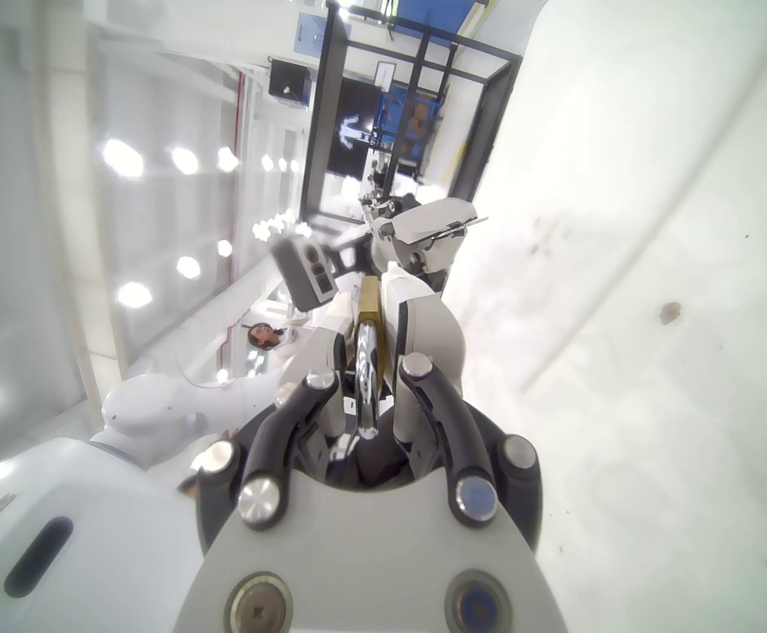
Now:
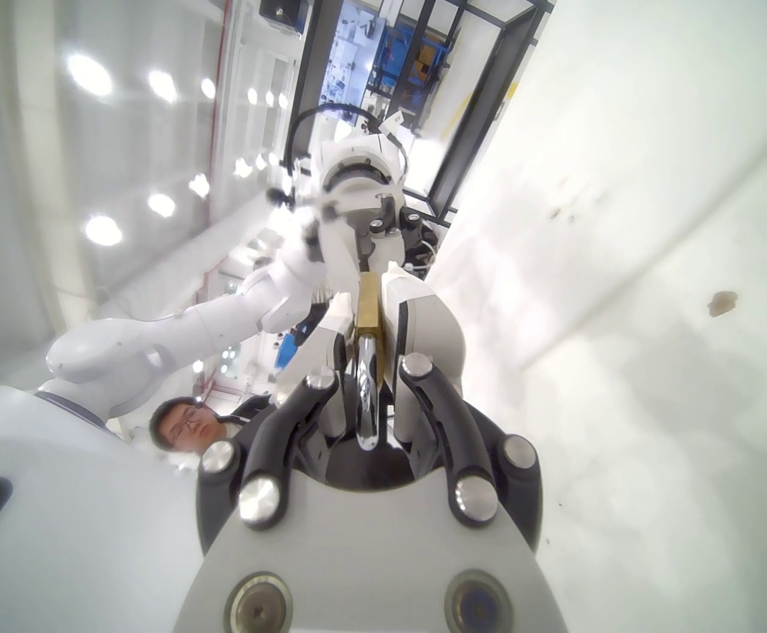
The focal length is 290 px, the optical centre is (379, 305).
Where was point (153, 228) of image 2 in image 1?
[180, 289]
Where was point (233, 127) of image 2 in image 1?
[251, 192]
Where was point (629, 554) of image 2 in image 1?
[626, 550]
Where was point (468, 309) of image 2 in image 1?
[473, 341]
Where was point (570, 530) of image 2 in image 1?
[577, 537]
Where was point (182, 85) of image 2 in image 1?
[203, 159]
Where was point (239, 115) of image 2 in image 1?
[256, 181]
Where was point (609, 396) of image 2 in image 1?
[594, 406]
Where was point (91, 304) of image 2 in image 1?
[122, 365]
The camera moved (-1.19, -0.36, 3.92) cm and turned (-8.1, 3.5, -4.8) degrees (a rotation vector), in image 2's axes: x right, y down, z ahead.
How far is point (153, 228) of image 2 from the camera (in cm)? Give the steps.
Match in image 1: (180, 289)
Lens distortion: too large to triangulate
Depth by eye ≈ 413.9 cm
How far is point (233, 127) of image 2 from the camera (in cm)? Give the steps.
Match in image 1: (251, 192)
Lens distortion: small
Corrected for the turn = (251, 192) rotated by (8.1, -3.5, 4.8) degrees = (232, 125)
Parallax in y = 125 - 127 = -2 px, too small to triangulate
Depth by eye ≈ 470.0 cm
